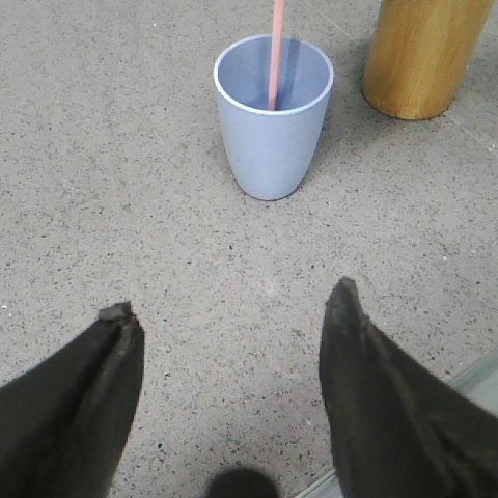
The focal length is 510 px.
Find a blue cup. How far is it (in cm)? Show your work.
Location: (269, 144)
Opposite edges: (218, 105), (320, 128)
Span in pixels = √((320 - 218)² + (128 - 105)²) = 105 px
Real span ≈ 7.0 cm
Depth = focal length · real span / span in pixels = 510 · 7.0 / 105 = 34.0 cm
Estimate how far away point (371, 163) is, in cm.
42.6
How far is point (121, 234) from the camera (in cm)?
38.9
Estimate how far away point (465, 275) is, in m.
0.364
